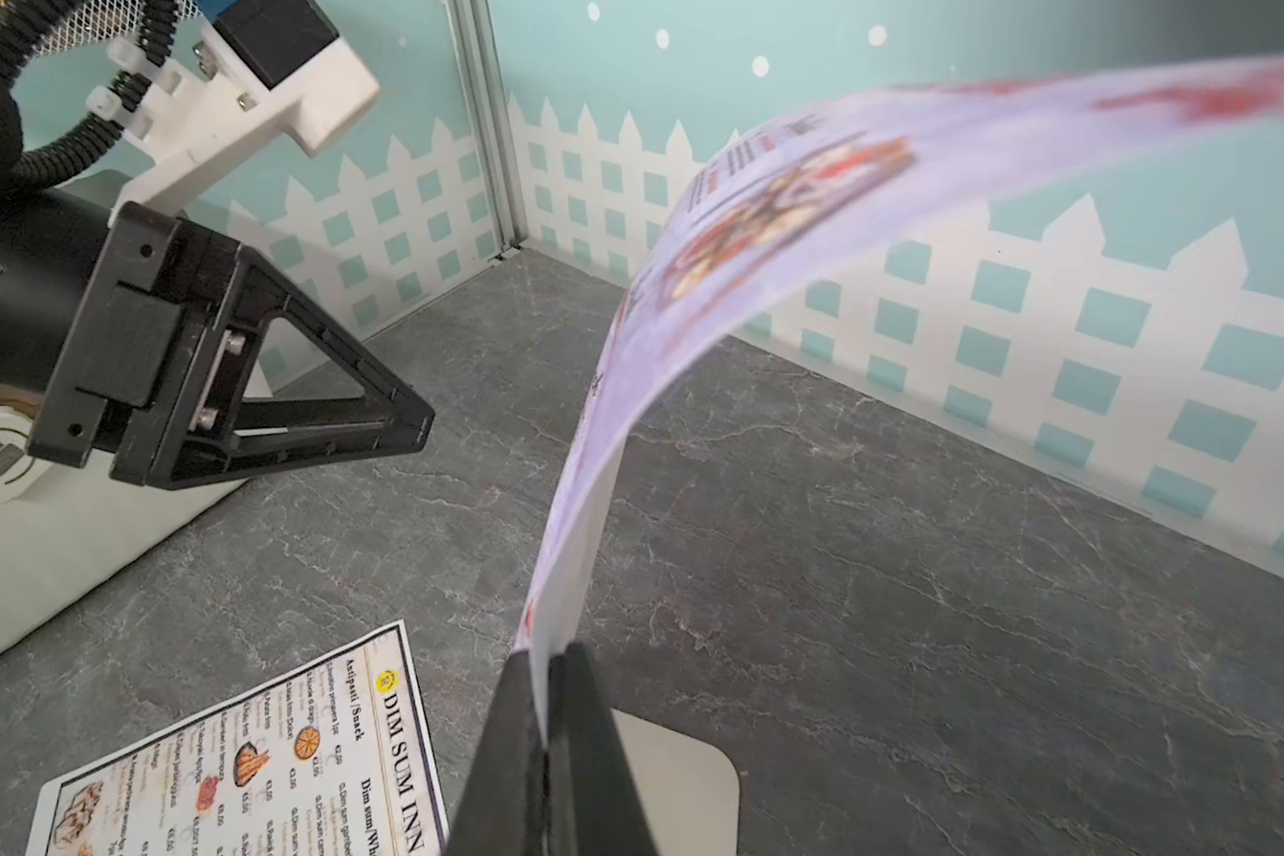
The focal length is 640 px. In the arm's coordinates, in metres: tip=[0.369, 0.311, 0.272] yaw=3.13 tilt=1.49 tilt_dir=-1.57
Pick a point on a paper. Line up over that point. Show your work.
Paper: at (271, 814)
Spot straight below the gripper: (550, 702)
Error right in the image ≈ -0.181 m
Error up in the image ≈ 0.108 m (as if seen from straight overhead; perspective puts the point's pixel below the landing spot)
Image right, in the arm's axes = (cos(yaw), sin(yaw)) = (cos(3.13), sin(3.13)) = (-1.000, 0.012)
Image up, in the arm's axes = (-sin(yaw), cos(yaw)) = (-0.012, -1.000)
Move = error right × image right + error up × image up = -0.181 × (-1.000, 0.012) + 0.108 × (-0.012, -1.000) = (0.180, -0.110) m
New position = tip + move = (0.369, 0.311) + (0.180, -0.110) = (0.549, 0.201) m
Distance to move = √(0.180² + (-0.110)²) = 0.211 m
Lined up before moving (within 0.02 m)? 0.211 ≥ 0.02, so no
